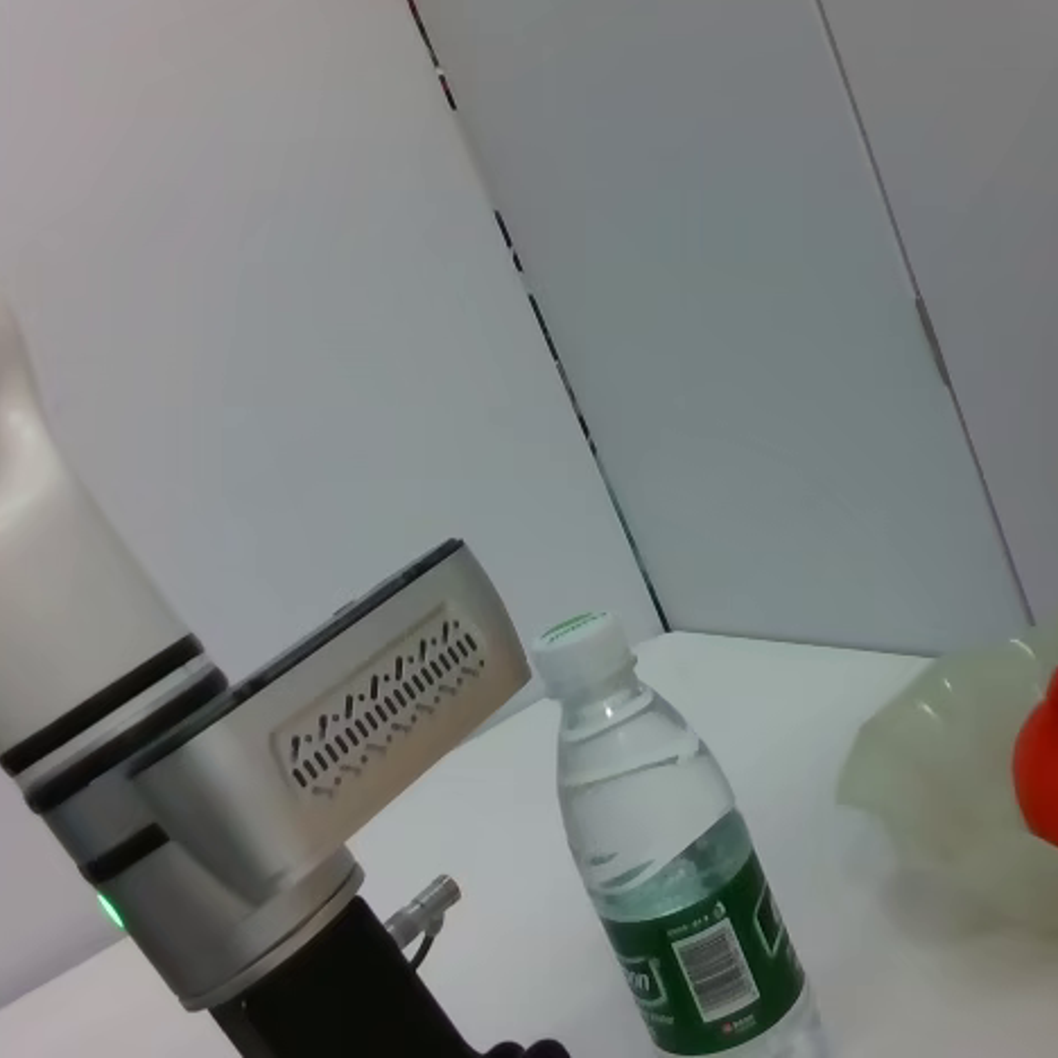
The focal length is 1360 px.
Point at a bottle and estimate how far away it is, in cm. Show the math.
Pixel: (672, 880)
Opposite edges: (584, 883), (742, 820)
Size in the image = √((742 - 584)² + (883 - 820)²) = 170 px
True size ≈ 5.8 cm
Depth = focal length · true size / size in the image = 1360 · 5.8 / 170 = 46.4 cm
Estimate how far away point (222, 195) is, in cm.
91.9
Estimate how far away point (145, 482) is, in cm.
89.9
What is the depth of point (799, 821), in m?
0.676
